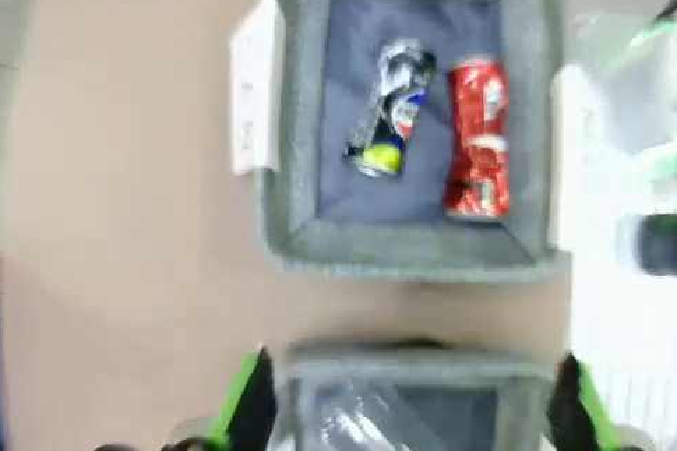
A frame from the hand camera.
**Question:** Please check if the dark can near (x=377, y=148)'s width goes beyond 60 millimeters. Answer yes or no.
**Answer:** no

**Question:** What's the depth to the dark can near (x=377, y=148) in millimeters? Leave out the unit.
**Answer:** 396

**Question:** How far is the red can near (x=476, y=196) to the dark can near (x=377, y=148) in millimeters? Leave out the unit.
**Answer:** 87

